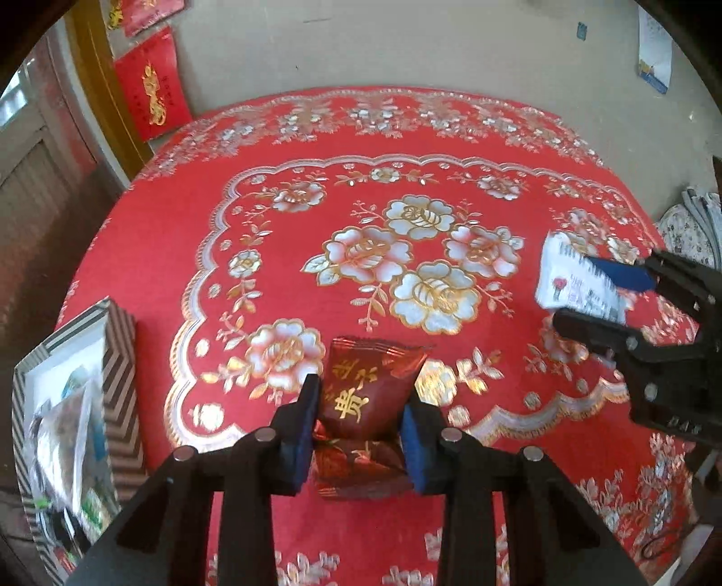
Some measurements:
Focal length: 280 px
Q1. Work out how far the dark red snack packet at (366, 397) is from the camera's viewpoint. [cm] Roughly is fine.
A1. 10cm.

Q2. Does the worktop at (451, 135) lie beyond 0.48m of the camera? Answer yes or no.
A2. No.

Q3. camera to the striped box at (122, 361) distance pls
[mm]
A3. 140mm.

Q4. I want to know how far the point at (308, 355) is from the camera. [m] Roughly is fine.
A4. 0.16m.

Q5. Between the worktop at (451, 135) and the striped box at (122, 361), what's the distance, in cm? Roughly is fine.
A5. 41cm.

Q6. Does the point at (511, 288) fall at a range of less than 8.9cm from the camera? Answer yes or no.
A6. No.

